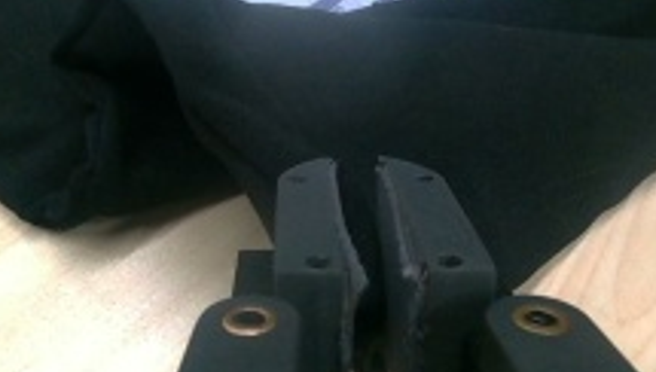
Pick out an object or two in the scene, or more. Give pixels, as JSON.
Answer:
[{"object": "shirt", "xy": [590, 38]}]

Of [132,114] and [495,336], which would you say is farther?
[132,114]

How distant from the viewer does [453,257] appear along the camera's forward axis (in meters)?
0.080

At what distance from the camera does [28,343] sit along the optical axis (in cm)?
13.8

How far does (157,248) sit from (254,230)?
0.024 meters

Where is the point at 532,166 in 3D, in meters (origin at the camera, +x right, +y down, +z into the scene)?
(0.056, -0.006, 0.186)

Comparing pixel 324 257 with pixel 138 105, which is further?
pixel 138 105

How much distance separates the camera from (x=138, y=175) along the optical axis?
6.18 inches

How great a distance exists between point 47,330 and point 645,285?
0.497 feet

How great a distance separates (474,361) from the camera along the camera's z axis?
0.078 meters

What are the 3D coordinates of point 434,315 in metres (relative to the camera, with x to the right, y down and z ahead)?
(0.012, 0.015, 0.078)

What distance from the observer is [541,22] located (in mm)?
221

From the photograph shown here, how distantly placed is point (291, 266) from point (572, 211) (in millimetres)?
129

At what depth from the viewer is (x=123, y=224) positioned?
0.514 ft

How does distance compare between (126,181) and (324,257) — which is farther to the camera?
(126,181)

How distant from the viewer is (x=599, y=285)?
179 millimetres

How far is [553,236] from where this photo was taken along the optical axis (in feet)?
0.595
